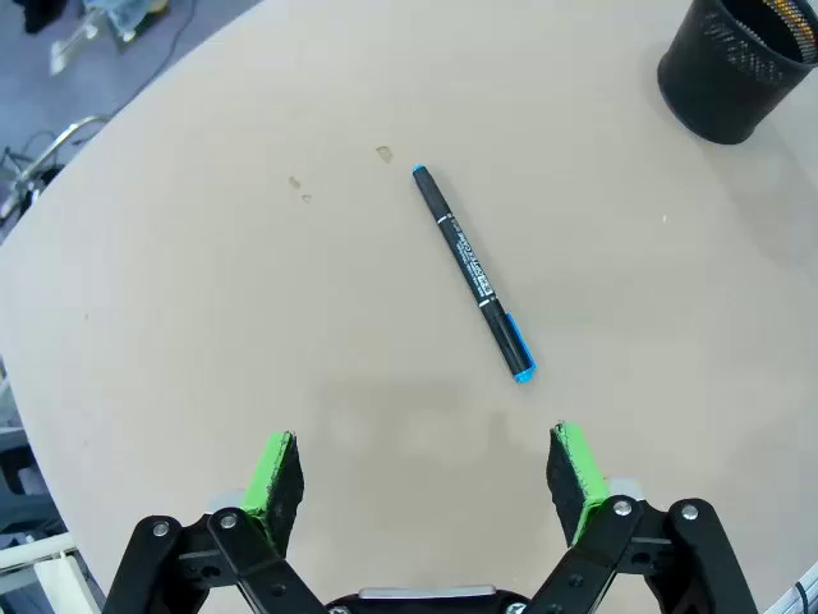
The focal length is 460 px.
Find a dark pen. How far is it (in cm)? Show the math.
Pixel: (472, 271)
Edges: (421, 165), (529, 380)
Size in pixels = √((529 − 421)² + (380 − 165)²) = 241 px
Physical size ≈ 13.2 cm
Depth = focal length × physical size ÷ size in pixels = 460 × 13.2 ÷ 241 = 25.2 cm
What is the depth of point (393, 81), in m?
0.270
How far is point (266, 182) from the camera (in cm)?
27.5
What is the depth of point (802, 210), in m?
0.222
